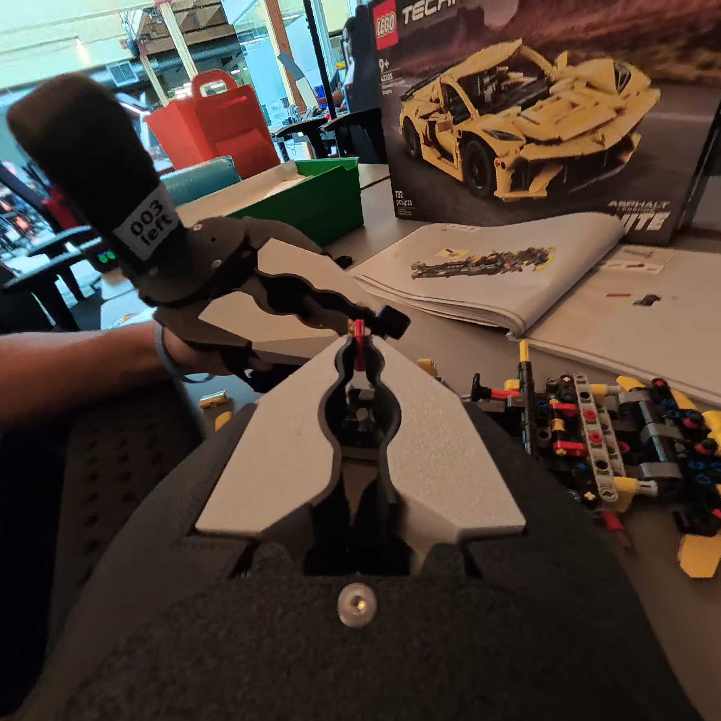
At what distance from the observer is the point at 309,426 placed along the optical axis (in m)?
0.087

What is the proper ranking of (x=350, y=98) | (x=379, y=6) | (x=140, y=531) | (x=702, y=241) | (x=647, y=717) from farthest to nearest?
(x=350, y=98) → (x=379, y=6) → (x=702, y=241) → (x=140, y=531) → (x=647, y=717)

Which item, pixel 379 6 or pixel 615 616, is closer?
pixel 615 616

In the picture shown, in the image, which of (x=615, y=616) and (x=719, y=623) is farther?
(x=719, y=623)

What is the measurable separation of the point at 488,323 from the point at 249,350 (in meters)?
0.214

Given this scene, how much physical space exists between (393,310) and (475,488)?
0.309ft

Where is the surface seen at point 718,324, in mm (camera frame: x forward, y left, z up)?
(244, -262, 26)

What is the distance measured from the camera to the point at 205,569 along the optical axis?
56 millimetres

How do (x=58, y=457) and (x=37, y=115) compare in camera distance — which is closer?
(x=37, y=115)

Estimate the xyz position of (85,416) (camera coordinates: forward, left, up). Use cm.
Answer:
(31.5, 25.9, -5.3)

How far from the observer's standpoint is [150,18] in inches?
200.40

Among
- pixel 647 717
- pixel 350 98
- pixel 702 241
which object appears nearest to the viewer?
pixel 647 717

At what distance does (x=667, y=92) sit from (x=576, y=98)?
2.82 inches

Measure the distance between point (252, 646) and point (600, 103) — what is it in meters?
0.460

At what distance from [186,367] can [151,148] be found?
11.055 ft

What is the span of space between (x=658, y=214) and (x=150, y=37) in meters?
7.536

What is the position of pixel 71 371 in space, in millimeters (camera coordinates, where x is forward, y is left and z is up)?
(303, 259, -11)

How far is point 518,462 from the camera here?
0.250 ft

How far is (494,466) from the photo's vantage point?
7.5cm

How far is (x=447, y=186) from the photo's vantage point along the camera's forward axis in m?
0.488

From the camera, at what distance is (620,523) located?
0.165m

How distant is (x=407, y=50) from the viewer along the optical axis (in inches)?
17.02

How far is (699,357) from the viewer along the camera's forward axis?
0.226 metres
